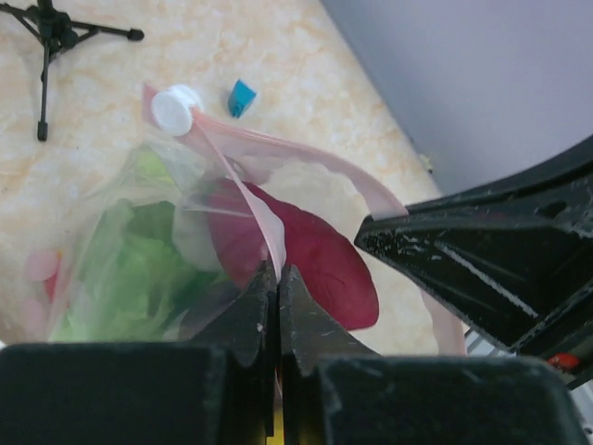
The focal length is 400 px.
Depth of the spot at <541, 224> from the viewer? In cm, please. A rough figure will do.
14 cm
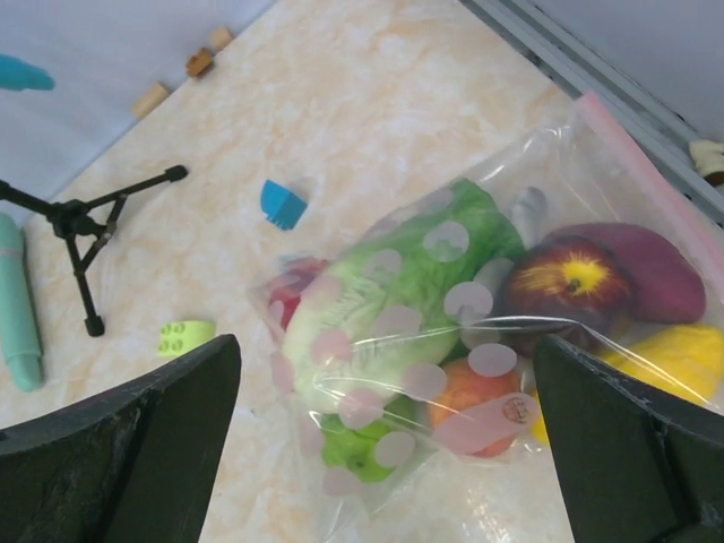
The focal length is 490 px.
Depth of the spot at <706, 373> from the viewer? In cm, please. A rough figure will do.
25 cm
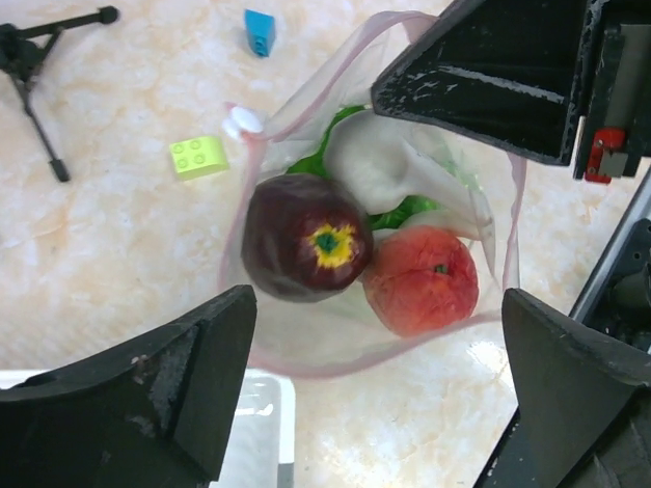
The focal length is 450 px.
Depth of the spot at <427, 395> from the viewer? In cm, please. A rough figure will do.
42 cm
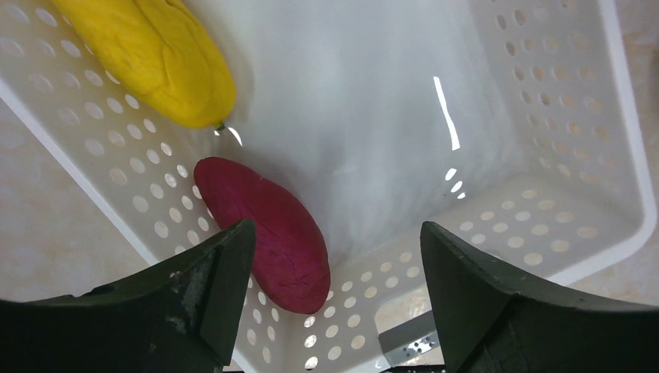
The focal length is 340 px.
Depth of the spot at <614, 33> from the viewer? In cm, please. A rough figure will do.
12 cm
